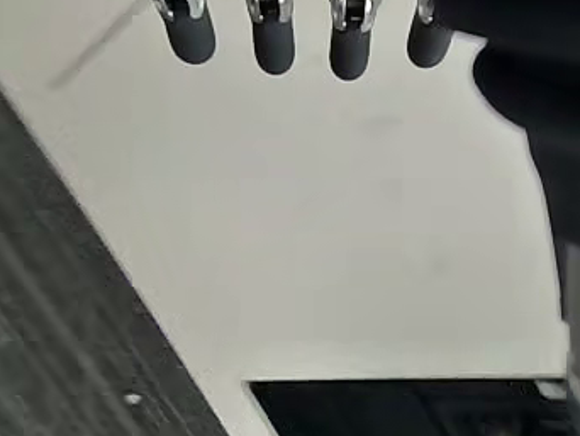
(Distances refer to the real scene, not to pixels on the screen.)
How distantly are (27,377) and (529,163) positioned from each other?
58.2 cm

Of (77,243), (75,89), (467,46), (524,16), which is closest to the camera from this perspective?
(524,16)

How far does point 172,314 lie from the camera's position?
72.7 centimetres

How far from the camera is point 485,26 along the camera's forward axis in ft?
0.192

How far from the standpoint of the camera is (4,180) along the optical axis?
0.666 m

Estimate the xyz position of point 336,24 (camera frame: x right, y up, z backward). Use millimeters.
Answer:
(15, 62, -165)

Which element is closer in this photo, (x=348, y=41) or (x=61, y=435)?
(x=348, y=41)

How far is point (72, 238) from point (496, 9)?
2.334 ft

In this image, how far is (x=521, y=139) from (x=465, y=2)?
0.303 metres

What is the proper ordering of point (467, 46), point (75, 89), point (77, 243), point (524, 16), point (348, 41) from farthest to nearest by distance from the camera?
point (77, 243)
point (75, 89)
point (467, 46)
point (348, 41)
point (524, 16)

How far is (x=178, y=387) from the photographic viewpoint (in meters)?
0.756

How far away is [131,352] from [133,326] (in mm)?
32

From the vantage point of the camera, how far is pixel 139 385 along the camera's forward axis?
722 mm

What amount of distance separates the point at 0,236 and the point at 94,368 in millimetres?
189

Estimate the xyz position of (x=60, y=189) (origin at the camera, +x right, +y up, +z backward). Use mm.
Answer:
(-284, 38, -705)

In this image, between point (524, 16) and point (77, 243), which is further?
point (77, 243)

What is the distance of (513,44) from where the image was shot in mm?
58

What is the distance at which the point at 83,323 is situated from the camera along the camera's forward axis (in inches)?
27.28

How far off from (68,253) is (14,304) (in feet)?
0.268

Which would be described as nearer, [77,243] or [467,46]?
[467,46]

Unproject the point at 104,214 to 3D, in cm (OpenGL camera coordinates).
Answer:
(-23.2, 0.6, -70.8)

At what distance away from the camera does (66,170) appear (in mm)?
705

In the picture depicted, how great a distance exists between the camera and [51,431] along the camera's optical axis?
0.648m
